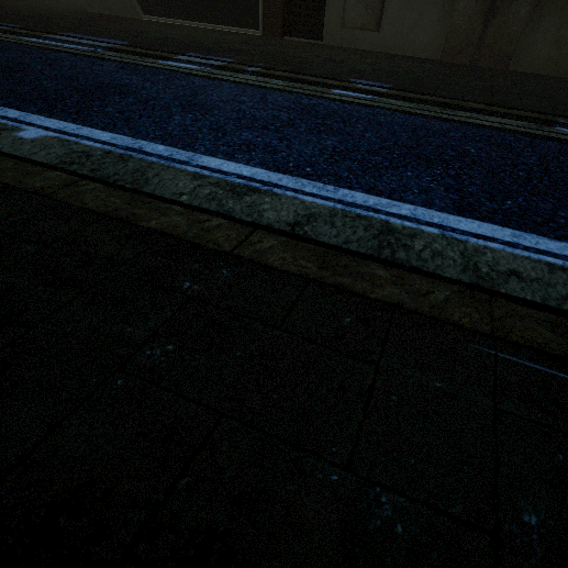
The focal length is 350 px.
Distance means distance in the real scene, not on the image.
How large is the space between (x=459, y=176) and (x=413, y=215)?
3.13 ft

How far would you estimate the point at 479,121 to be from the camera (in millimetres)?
4348

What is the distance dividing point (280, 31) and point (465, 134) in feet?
27.4

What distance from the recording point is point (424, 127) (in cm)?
395

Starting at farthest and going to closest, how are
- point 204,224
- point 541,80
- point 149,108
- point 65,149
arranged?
1. point 541,80
2. point 149,108
3. point 65,149
4. point 204,224

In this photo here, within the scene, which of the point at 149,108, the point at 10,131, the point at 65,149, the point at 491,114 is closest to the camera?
the point at 65,149

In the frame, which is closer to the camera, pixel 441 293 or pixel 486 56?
pixel 441 293

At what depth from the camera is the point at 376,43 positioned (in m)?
9.15

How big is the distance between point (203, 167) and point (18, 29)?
8345 mm

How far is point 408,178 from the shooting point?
9.04 ft

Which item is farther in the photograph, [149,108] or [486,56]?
[486,56]

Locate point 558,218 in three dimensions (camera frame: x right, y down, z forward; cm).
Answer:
(190, -46, 235)

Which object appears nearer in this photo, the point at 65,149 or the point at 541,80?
the point at 65,149

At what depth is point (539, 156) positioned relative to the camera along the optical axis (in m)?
3.39

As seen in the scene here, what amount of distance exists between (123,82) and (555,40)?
897cm

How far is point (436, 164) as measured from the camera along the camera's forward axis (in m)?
3.05

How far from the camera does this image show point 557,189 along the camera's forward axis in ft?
9.03

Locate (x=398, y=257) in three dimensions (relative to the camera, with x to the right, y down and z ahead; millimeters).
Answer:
(637, -145, 1925)

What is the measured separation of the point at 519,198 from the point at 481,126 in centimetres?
208

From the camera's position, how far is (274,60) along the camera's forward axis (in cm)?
672

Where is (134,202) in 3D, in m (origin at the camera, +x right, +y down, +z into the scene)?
(-0.88, -0.48, 2.16)

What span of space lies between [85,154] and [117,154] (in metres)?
0.22

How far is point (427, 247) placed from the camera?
197cm
